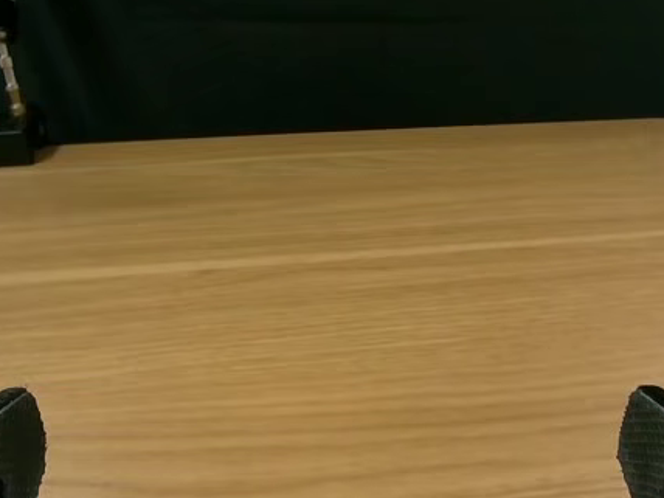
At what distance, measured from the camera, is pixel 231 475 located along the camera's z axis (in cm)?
28.1

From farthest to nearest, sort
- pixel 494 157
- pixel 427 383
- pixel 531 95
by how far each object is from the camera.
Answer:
pixel 531 95 > pixel 494 157 > pixel 427 383

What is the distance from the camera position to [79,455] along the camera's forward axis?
0.290m

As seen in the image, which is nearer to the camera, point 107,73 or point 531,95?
point 107,73

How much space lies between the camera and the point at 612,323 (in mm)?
371

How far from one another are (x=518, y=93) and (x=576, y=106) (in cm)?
7.8

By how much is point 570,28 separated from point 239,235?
1.614ft

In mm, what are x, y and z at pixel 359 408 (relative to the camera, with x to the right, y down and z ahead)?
(14, 81, 315)

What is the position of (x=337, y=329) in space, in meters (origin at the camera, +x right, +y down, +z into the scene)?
(0.003, 0.048, 0.366)

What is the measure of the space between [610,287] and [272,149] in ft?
1.075

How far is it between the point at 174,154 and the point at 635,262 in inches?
16.06

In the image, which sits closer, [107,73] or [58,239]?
[58,239]

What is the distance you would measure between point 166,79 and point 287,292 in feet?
1.333

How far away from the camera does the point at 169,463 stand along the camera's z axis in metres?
0.287

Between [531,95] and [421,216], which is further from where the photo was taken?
[531,95]

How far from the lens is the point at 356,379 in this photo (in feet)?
1.091

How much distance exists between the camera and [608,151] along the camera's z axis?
0.588m

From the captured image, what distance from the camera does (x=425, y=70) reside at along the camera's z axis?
0.707 m

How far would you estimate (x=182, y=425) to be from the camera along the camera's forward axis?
305 mm

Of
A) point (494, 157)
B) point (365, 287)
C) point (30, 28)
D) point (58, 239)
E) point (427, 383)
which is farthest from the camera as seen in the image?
point (30, 28)

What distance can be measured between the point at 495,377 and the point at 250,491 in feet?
0.468

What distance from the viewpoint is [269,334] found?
0.363m

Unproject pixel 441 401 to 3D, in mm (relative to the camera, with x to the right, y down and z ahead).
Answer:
(57, 79, 320)
